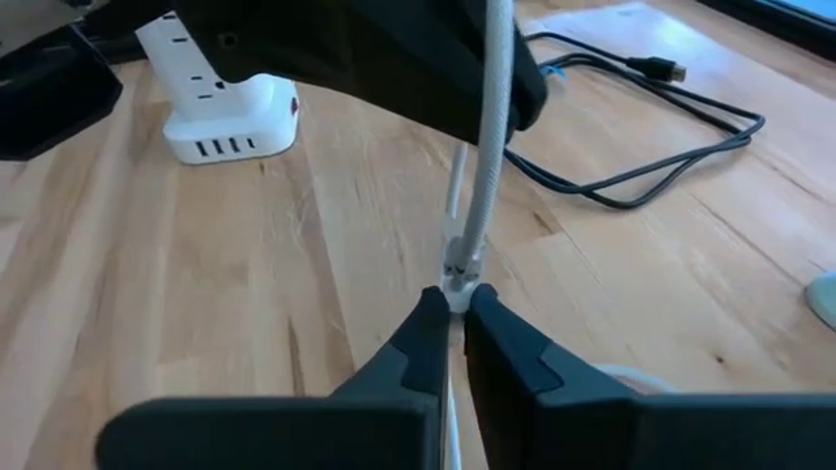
Input: I need the distance from the fingertips to the white charger block. Measure in centimetres. Return JSON.
Output: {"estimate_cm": 24}
